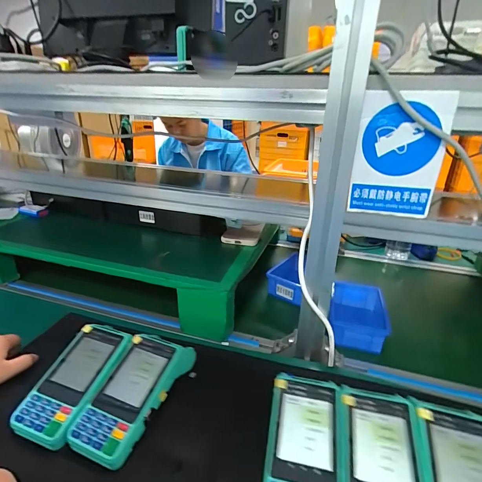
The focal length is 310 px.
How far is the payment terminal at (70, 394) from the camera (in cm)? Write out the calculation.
Opposite edges: (105, 325), (31, 440)
Actual span ≈ 18.2 cm
Span in pixels = √((105 - 31)² + (440 - 325)²) = 137 px
Distance from the camera = focal length · actual span / span in pixels = 310 · 18.2 / 137 = 41.2 cm
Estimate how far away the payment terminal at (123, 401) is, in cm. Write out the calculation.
Opposite edges: (172, 342), (89, 459)
Actual span ≈ 18.7 cm
Span in pixels = √((172 - 89)² + (459 - 342)²) = 143 px
Distance from the camera = focal length · actual span / span in pixels = 310 · 18.7 / 143 = 40.5 cm
